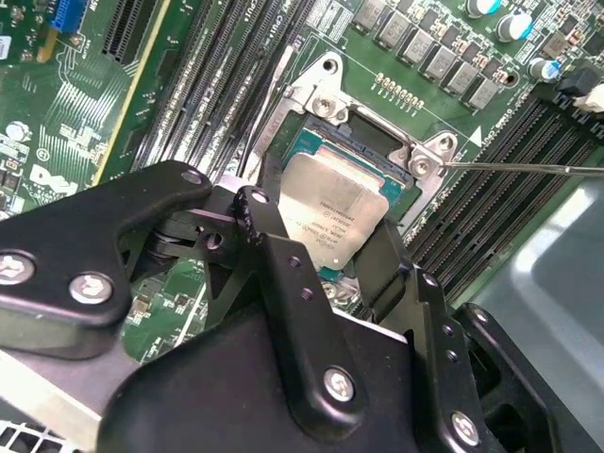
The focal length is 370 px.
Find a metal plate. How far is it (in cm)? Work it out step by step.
Pixel: (332, 205)
Edge pixels: (283, 175), (368, 236)
Apparent size = √((368 − 283)² + (236 − 175)²) = 105 px
Actual size ≈ 4.1 cm
Depth = focal length × actual size / apparent size = 370 × 4.1 / 105 = 14.4 cm
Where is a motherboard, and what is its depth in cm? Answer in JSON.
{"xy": [365, 93], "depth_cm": 14.4}
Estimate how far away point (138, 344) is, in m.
0.197
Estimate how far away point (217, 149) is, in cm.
15.1
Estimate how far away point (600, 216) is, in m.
0.154
